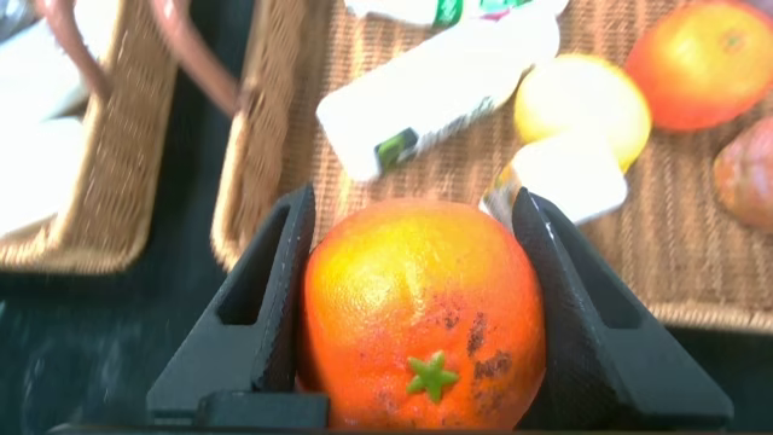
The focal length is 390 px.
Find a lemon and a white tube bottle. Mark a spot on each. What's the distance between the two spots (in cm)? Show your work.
Lemon: pixel (577, 94), depth ~ 21.0 cm
White tube bottle: pixel (417, 100), depth ~ 22.2 cm
Difference in the image plane ~ 8.6 cm
Depth difference = 22.2 - 21.0 = 1.2 cm
Distance = sqrt(difference in the image plane**2 + depth difference**2) = sqrt(8.6**2 + 1.2**2) = 8.7 cm
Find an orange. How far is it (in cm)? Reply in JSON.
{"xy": [423, 352], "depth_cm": 8.1}
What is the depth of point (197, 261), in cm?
26.4
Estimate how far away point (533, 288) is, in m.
0.098
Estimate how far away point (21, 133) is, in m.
0.252
